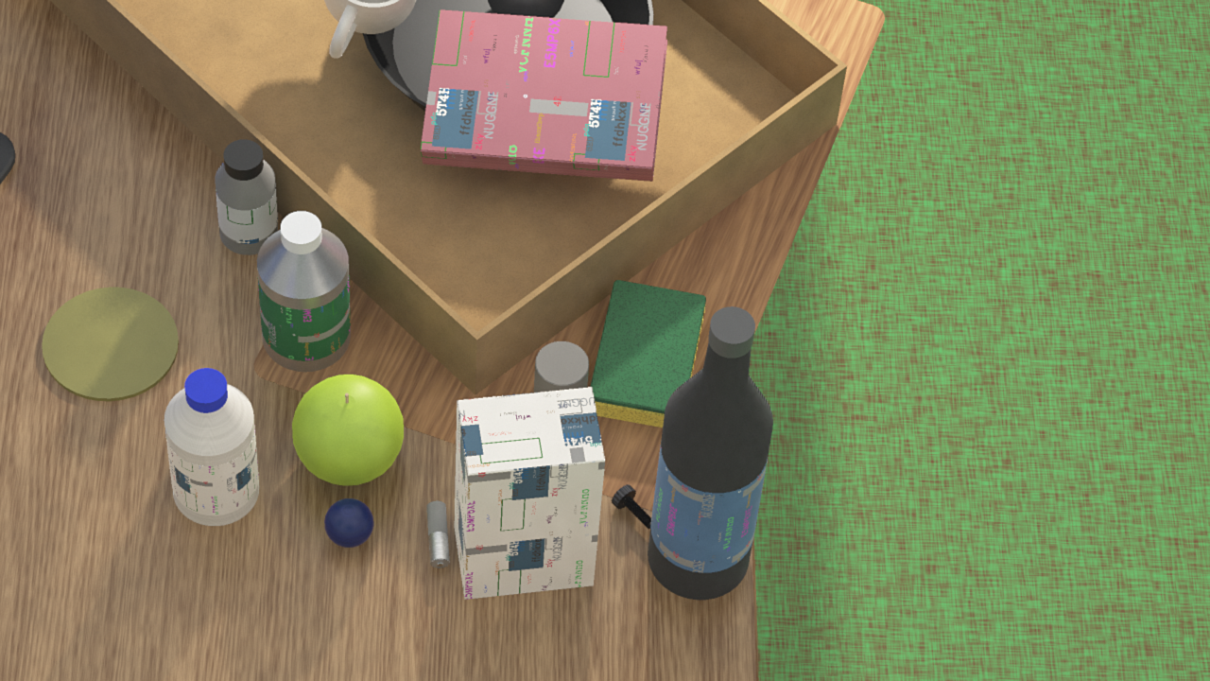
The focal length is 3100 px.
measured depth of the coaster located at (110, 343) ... 238 cm.
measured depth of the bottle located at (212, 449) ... 222 cm.
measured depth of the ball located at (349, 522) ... 227 cm.
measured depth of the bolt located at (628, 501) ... 232 cm.
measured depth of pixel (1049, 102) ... 362 cm.
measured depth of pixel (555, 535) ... 222 cm.
